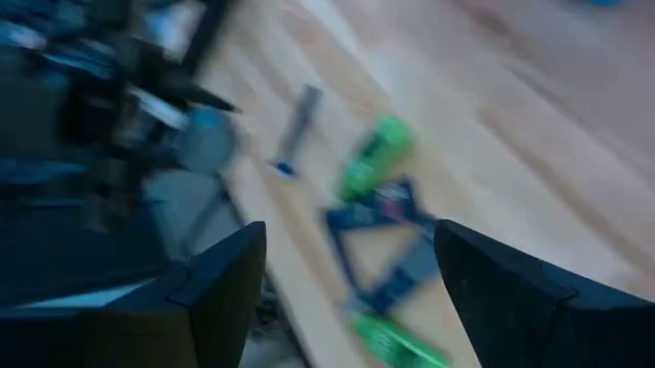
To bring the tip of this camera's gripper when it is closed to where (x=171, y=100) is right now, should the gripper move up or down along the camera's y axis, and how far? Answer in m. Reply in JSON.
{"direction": "up", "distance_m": 0.075}

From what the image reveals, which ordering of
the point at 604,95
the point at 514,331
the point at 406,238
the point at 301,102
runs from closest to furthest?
1. the point at 514,331
2. the point at 604,95
3. the point at 406,238
4. the point at 301,102

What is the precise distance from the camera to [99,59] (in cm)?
20.4

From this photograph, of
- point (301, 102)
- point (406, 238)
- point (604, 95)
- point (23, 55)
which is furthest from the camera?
point (301, 102)

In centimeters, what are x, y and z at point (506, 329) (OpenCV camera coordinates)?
(4.2, 3.4, 7.7)

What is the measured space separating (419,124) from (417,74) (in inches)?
1.96

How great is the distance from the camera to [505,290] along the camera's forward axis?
0.078 m

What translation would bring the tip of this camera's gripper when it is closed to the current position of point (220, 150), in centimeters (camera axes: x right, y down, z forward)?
(-8.3, -4.2, 11.7)

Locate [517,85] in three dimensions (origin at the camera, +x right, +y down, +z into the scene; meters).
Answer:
(0.152, -0.080, 0.264)

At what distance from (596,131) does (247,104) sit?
42.4cm

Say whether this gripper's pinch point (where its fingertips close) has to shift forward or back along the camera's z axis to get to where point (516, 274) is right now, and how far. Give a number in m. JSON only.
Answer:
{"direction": "back", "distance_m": 0.034}

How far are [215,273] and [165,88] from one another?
191 mm

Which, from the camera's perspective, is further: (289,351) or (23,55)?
(289,351)

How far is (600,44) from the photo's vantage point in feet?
0.757

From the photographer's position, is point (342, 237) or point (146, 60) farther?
point (342, 237)

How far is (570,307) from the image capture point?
61mm

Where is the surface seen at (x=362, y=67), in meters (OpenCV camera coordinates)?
(0.039, -0.129, 0.366)

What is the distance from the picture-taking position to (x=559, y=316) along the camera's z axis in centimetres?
6.4

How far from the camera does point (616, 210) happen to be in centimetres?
22.2

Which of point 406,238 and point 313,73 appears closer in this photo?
point 406,238

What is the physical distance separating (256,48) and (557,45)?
38.8 cm

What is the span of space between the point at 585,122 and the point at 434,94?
12.0 centimetres

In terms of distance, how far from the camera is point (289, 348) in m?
0.418

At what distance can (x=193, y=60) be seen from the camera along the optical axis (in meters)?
0.588

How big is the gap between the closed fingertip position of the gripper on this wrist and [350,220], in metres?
0.238

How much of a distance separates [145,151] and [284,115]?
0.241 metres

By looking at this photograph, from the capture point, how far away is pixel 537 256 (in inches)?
9.86
